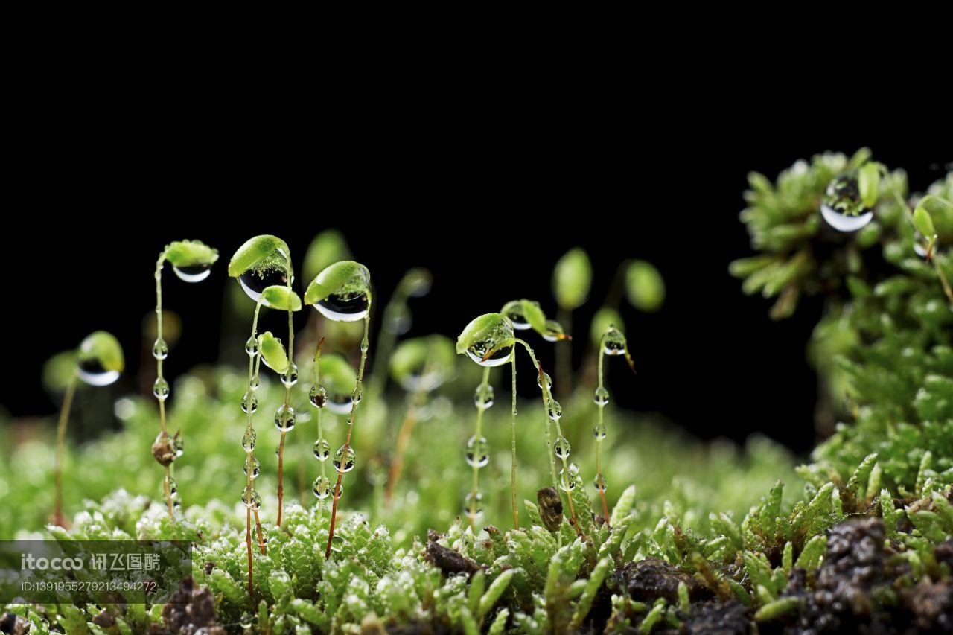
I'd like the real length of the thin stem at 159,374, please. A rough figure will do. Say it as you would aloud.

one centimetre

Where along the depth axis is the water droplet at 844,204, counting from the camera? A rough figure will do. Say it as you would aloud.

five centimetres

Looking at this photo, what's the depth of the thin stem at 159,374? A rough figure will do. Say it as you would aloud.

four centimetres

